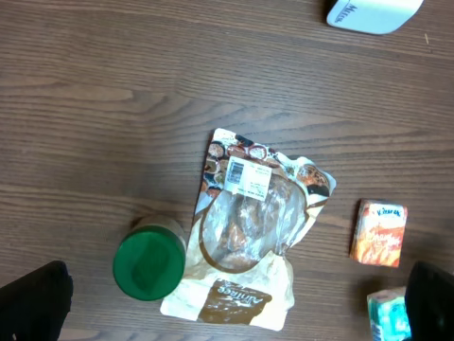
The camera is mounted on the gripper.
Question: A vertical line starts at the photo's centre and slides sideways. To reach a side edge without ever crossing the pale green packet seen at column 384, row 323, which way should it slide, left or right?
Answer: Left

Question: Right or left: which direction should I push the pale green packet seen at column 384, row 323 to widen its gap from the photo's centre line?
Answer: Right

